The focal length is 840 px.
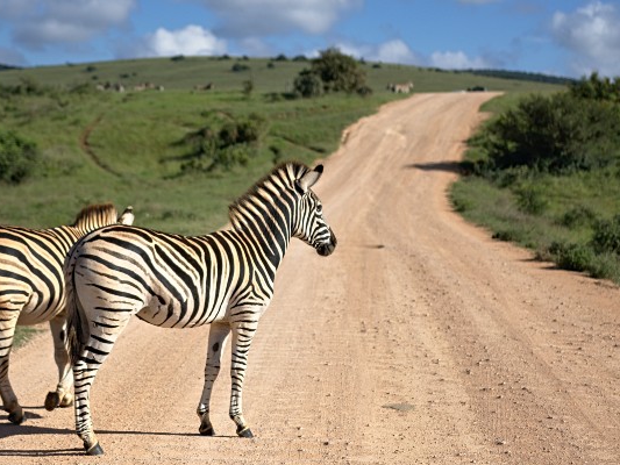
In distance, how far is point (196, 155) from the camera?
41.1 meters

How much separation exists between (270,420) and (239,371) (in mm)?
681

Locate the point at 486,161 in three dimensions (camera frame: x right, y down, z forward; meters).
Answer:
(7.45, -3.02, 35.72)

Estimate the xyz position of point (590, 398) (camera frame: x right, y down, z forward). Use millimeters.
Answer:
(2712, 1607, 8247)

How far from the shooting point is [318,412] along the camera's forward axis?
25.3ft

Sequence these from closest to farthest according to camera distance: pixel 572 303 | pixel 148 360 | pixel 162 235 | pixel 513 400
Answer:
pixel 162 235 → pixel 513 400 → pixel 148 360 → pixel 572 303

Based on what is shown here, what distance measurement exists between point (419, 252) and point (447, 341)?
7587mm

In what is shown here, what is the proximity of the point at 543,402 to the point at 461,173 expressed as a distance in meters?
27.3

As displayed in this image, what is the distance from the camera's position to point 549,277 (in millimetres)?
15420

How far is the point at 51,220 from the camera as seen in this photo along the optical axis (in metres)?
23.1

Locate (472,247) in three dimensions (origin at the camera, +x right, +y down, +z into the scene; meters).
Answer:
(3.65, 0.33, 18.98)

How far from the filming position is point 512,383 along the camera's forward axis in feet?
28.8

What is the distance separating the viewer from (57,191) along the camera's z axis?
3144 centimetres

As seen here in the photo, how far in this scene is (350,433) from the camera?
7125 millimetres

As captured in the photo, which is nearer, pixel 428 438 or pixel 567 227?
pixel 428 438

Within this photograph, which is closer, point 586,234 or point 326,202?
point 586,234

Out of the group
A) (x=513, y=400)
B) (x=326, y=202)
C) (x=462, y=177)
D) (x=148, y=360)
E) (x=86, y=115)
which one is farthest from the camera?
(x=86, y=115)

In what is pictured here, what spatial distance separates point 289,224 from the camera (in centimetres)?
761

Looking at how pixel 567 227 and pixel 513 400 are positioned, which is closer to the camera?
pixel 513 400

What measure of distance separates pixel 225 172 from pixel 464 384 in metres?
28.8

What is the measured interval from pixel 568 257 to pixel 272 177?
1031cm

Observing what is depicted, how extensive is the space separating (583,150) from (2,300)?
30.0m

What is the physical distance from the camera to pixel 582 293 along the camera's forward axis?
1393 cm
